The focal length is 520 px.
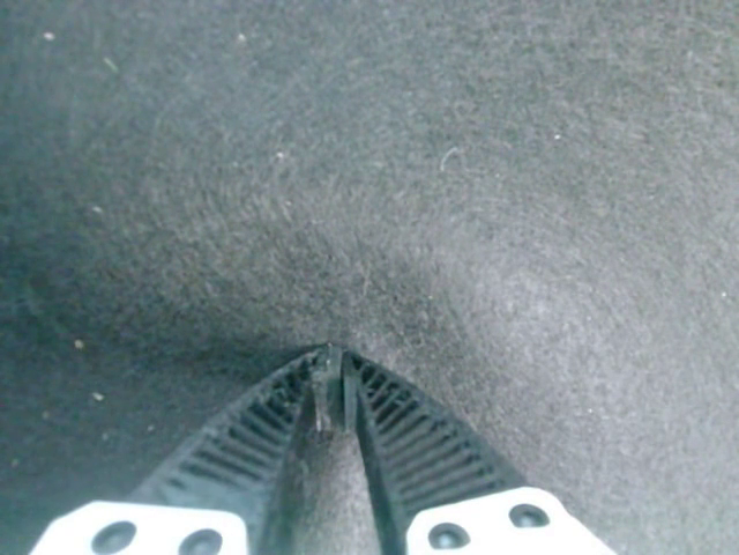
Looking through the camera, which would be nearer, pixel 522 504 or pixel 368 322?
pixel 522 504

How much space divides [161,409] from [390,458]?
2.77 inches

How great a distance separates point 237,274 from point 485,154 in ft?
0.24

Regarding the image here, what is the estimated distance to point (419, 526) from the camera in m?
0.08

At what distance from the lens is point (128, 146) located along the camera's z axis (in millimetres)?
128

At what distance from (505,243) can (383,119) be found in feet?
0.15

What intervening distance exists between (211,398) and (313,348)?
3.0cm

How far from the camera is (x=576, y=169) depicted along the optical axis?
0.14m

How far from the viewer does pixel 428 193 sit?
140 millimetres

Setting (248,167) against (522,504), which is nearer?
(522,504)

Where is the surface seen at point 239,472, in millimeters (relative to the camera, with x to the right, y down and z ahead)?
(-26, 35, 95)

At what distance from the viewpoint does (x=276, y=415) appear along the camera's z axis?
11.2cm

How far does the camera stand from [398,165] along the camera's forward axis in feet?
0.46

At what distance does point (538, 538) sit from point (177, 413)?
97mm

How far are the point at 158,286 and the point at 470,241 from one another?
0.273 ft

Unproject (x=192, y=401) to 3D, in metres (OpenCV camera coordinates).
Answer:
(-0.051, 0.033, 0.139)

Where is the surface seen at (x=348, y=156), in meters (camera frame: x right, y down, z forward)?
(-0.009, -0.032, 0.137)

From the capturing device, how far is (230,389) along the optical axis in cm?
14.1

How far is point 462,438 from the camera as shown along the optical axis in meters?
0.10

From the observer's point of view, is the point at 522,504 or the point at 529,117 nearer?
the point at 522,504

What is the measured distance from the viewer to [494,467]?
9.8 centimetres
